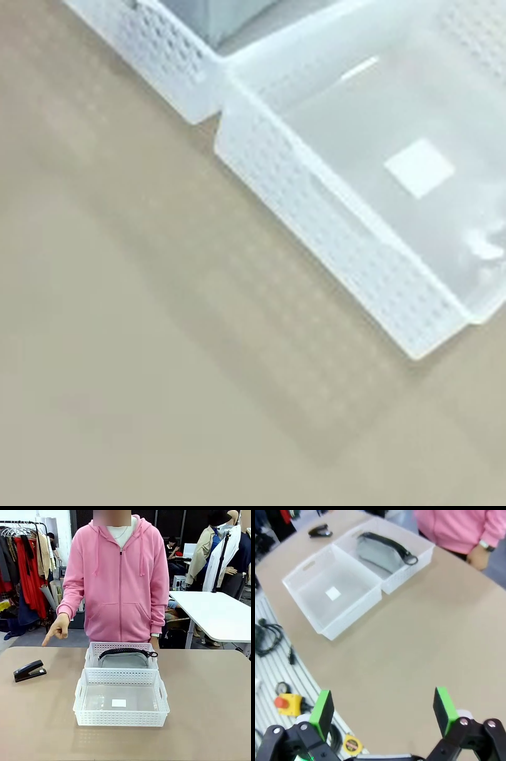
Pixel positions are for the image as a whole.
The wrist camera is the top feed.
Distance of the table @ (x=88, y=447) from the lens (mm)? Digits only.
464

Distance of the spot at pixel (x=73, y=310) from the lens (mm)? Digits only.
505

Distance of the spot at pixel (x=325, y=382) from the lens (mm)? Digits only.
534

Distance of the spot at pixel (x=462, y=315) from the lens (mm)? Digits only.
500

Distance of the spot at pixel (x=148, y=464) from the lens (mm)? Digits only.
469

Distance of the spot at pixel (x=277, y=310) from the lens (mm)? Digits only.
550

